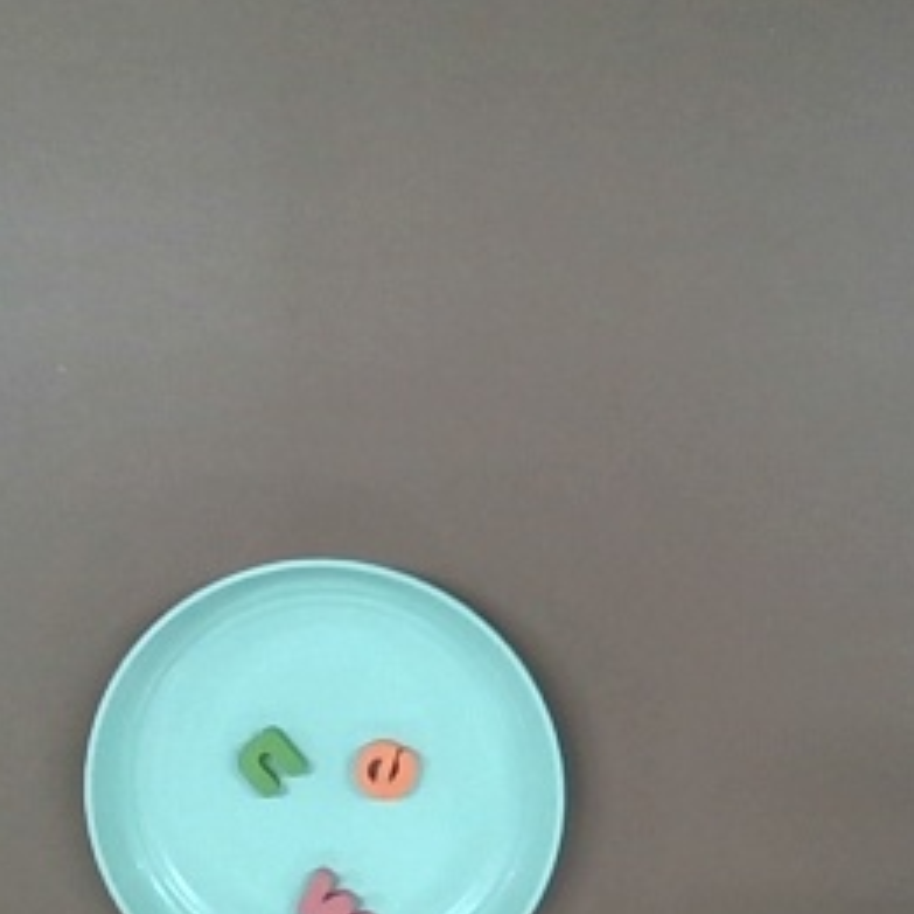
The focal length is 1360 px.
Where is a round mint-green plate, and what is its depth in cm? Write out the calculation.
Position in the image: (327, 653)
Endpoints: (85, 793), (562, 793)
Size in pixels = 562 − 85 = 477 px
Real size ≈ 19.9 cm
Depth = focal length × real size / size in pixels = 1360 × 19.9 / 477 = 56.7 cm
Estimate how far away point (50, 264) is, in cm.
55.7
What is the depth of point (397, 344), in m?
0.56
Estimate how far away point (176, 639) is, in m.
0.56
